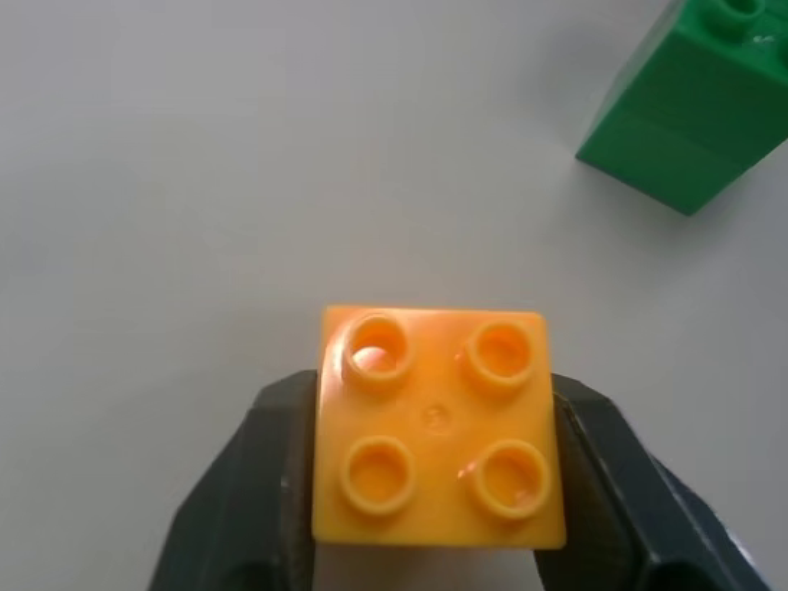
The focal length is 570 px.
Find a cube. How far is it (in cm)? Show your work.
Location: (437, 427)
Opposite edges: (316, 424), (555, 430)
Size in pixels = √((555 − 316)² + (430 − 424)²) = 239 px
Actual size ≈ 3.3 cm
Distance from the camera = focal length × actual size / size in pixels = 570 × 3.3 / 239 = 7.9 cm
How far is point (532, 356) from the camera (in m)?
0.080
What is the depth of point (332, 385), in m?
0.082
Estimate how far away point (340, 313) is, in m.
0.086
